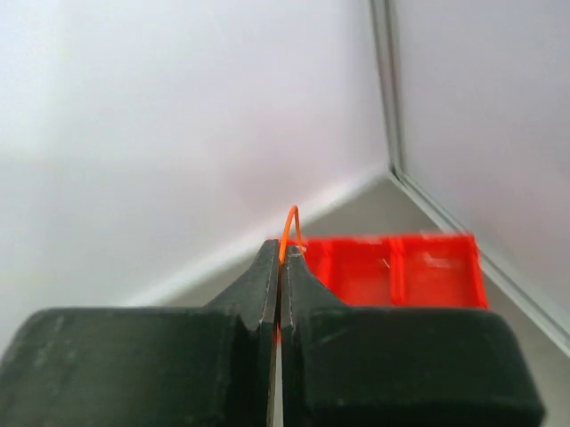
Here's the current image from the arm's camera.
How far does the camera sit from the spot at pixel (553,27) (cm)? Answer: 32.9 centimeters.
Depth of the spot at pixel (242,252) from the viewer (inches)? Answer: 31.1 inches.
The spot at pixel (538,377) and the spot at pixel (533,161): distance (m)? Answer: 0.302 meters.
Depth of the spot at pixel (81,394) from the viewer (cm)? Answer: 3.0 centimeters.
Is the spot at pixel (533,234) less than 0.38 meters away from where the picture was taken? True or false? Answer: False.
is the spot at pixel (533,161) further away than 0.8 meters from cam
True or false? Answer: False.
